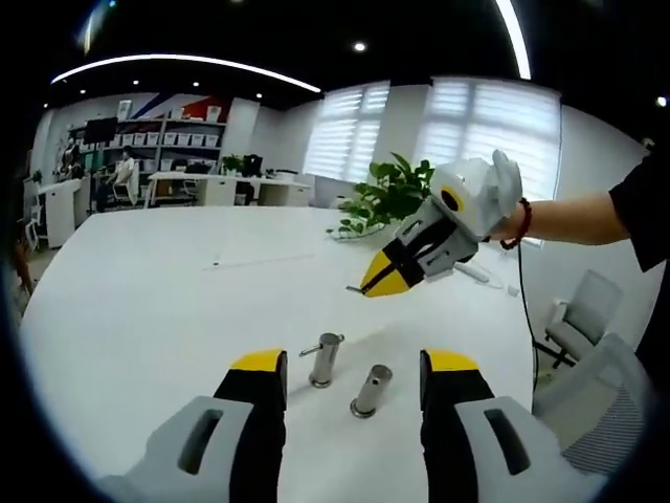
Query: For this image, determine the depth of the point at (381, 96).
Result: The point at (381, 96) sits about 2.993 meters away.
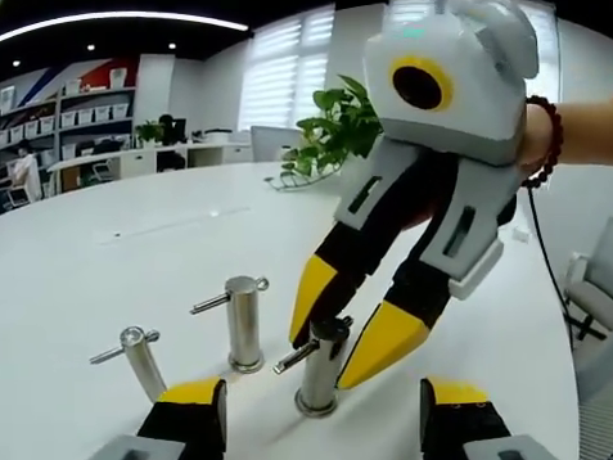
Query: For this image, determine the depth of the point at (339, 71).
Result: The point at (339, 71) sits about 2.788 meters away.
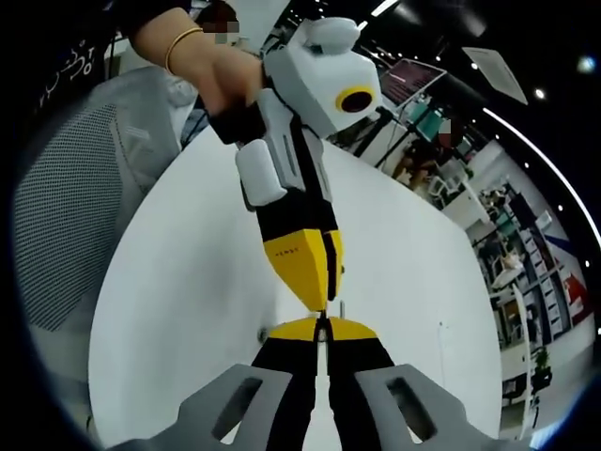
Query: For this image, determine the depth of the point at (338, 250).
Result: The point at (338, 250) sits about 0.133 meters away.
